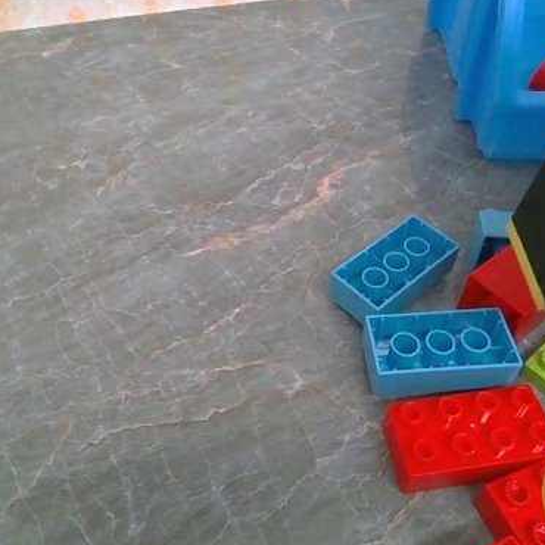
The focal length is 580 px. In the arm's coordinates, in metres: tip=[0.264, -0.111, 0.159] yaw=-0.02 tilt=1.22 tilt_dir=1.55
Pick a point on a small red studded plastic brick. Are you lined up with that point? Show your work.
Small red studded plastic brick: pixel (458, 438)
Where the gripper would land, going straight down: below the image
Offset right in the image ~ 0.080 m
Offset up in the image ~ 0.068 m
Image right, in the arm's axes = (cos(yaw), sin(yaw)) = (cos(-0.02), sin(-0.02)) = (1.000, -0.020)
Image up, in the arm's axes = (-sin(yaw), cos(yaw)) = (0.020, 1.000)
Move = offset right * image right + offset up * image up = 0.080 * (1.000, -0.020) + 0.068 * (0.020, 1.000) = (0.081, 0.066) m
Goal = tip + move = (0.264, -0.111) + (0.081, 0.066) = (0.345, -0.045) m
Distance to move = sqrt(0.081**2 + 0.066**2) = 0.104 m
Lined up (within 0.02 m)? 0.104 >= 0.02, so no
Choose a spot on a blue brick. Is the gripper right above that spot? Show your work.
Blue brick: pixel (461, 349)
Where the gripper would land, going straight down: below the image
Offset right in the image ~ 0.091 m
Offset up in the image ~ 0.111 m
Image right, in the arm's axes = (cos(yaw), sin(yaw)) = (cos(-0.02), sin(-0.02)) = (1.000, -0.020)
Image up, in the arm's axes = (-sin(yaw), cos(yaw)) = (0.020, 1.000)
Move = offset right * image right + offset up * image up = 0.091 * (1.000, -0.020) + 0.111 * (0.020, 1.000) = (0.093, 0.109) m
Goal = tip + move = (0.264, -0.111) + (0.093, 0.109) = (0.357, -0.002) m
Distance to move = sqrt(0.093**2 + 0.109**2) = 0.143 m
Lined up (within 0.02 m)? 0.143 >= 0.02, so no
